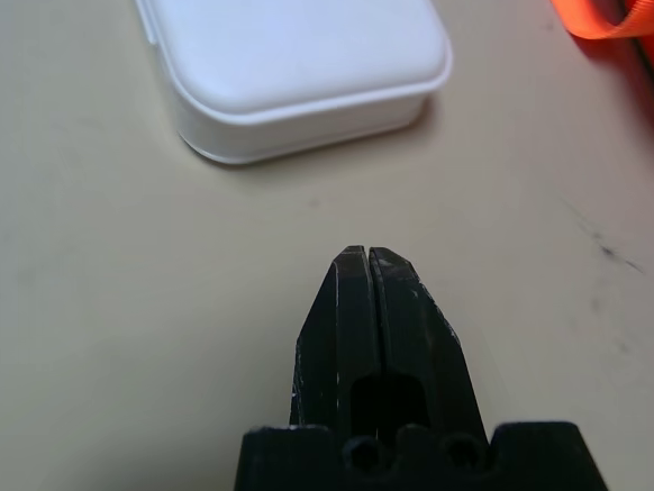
**Question:** What's the camera depth reading for the spot at x=609, y=360? Reply in plain English.
**Answer:** About 6.3 in.

**Question:** How much extra distance from the camera does the spot at x=590, y=320 have compared with the case near x=291, y=46? Reply in plain English.
**Answer:** The spot at x=590, y=320 is farther by 1.5 in.

**Question:** distance from camera to the spot at x=430, y=358? Reply in plain English.
**Answer:** Around 3.2 in.

**Question:** Can you tell if the spot at x=645, y=355 is more than 9.5 in away from the camera?
**Answer:** No.

**Question:** Can you measure the spot at x=554, y=148 to the case near x=291, y=46? Reply in plain English.
**Answer:** Around 4.6 in.

**Question:** Estimate how far the spot at x=430, y=358 lies from the spot at x=609, y=360 in the physical scene. Reply in plain English.
**Answer:** Straight line: 4.7 in.

